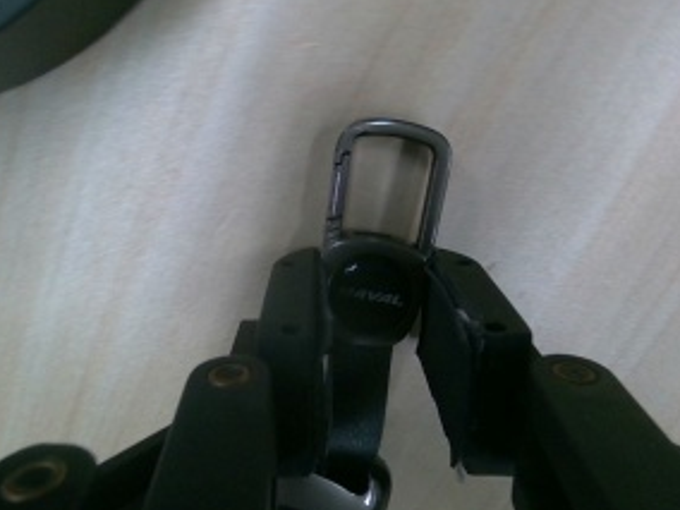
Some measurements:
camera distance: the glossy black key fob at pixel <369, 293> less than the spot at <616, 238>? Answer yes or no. Yes
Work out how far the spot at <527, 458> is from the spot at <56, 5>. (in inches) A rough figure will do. 3
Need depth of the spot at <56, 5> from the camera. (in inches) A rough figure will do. 3
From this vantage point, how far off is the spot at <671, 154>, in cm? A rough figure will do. 11
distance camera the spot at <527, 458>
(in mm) 72
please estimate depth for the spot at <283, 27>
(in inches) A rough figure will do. 4
